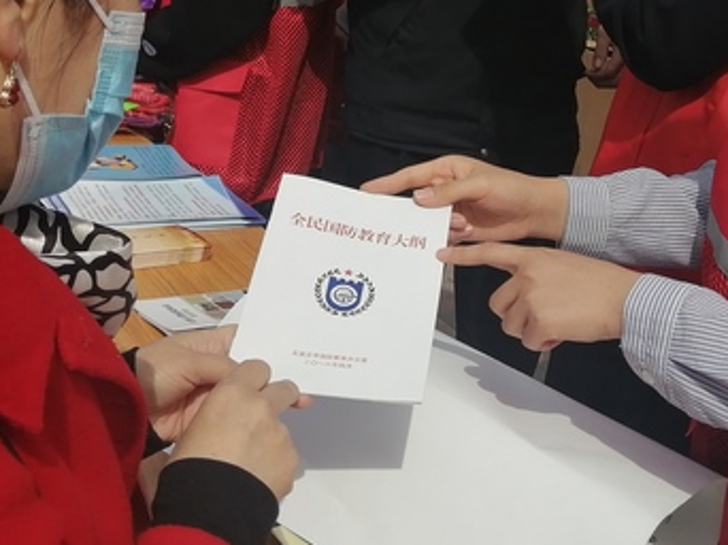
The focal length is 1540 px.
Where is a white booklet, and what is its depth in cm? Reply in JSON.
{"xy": [345, 292], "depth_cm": 108.6}
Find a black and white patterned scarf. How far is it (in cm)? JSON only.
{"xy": [32, 224], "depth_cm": 104.0}
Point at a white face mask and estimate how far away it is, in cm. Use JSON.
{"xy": [75, 133], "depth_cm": 96.2}
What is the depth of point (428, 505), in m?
1.028
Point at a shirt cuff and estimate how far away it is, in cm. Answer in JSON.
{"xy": [218, 503], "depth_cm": 90.4}
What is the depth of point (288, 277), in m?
1.088
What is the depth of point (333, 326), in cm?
107.0
